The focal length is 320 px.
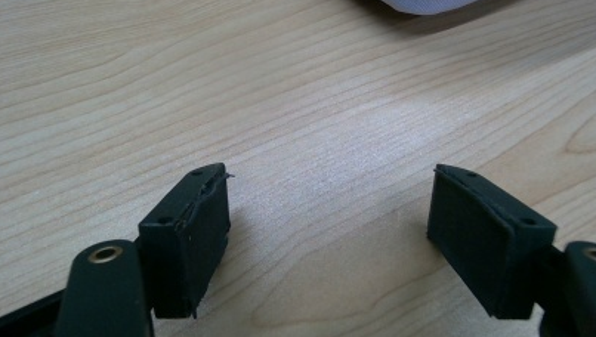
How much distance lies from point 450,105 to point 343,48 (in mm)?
54

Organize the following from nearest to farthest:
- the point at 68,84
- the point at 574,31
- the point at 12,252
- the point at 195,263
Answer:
the point at 195,263 → the point at 12,252 → the point at 68,84 → the point at 574,31

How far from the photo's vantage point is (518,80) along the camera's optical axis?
0.14 metres

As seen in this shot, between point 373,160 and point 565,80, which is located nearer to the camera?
point 373,160

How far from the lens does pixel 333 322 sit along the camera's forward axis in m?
0.09

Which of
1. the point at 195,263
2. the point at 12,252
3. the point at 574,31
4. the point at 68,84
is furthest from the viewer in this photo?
the point at 574,31

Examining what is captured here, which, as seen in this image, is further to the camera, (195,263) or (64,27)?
(64,27)

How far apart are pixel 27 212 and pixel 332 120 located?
0.11 meters

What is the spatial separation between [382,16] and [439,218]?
0.382 feet

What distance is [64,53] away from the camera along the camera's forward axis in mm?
145

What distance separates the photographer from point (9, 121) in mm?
125

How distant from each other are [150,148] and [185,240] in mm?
67

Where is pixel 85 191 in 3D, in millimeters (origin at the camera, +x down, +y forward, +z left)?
(8, 111, 74)

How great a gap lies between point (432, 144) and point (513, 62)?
0.215 ft

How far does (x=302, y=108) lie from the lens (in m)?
0.13

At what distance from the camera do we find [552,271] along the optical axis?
2.46 inches

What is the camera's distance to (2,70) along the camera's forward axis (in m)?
0.14

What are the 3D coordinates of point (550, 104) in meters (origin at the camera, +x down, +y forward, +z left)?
(-0.027, 0.133, -0.106)

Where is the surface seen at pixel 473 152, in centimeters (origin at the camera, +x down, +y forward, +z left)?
(-0.6, 12.1, -6.7)

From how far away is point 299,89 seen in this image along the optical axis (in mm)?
136

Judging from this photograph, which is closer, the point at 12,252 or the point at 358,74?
the point at 12,252

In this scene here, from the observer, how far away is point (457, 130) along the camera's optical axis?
0.13m

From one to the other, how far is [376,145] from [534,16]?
12.1cm
